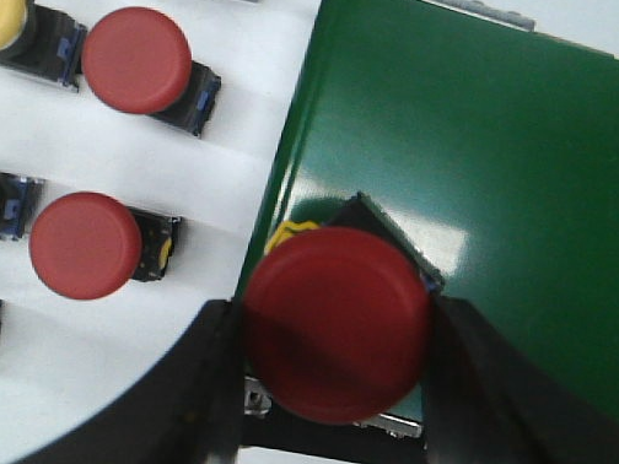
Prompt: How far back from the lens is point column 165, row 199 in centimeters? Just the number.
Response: 29.0

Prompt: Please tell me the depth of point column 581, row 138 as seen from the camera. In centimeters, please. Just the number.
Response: 22.1

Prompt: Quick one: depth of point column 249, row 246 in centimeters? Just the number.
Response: 22.7

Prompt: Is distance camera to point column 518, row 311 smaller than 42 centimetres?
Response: Yep.

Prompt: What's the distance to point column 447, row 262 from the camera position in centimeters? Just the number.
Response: 22.2

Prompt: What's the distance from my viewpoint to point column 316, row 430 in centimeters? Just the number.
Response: 23.4

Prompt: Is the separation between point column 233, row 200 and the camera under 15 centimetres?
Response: Nope.

